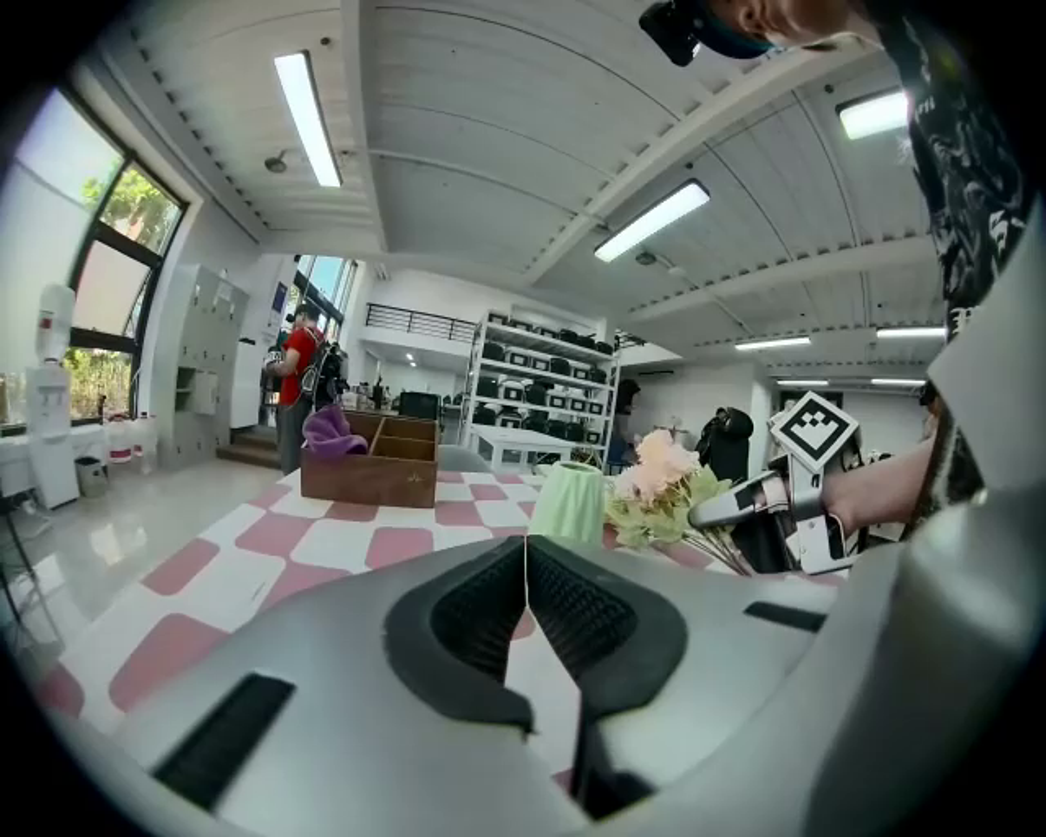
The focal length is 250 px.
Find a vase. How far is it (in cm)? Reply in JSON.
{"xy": [569, 501], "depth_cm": 16.1}
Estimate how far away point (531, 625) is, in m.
0.156
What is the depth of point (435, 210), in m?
2.051
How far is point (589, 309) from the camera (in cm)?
367.5
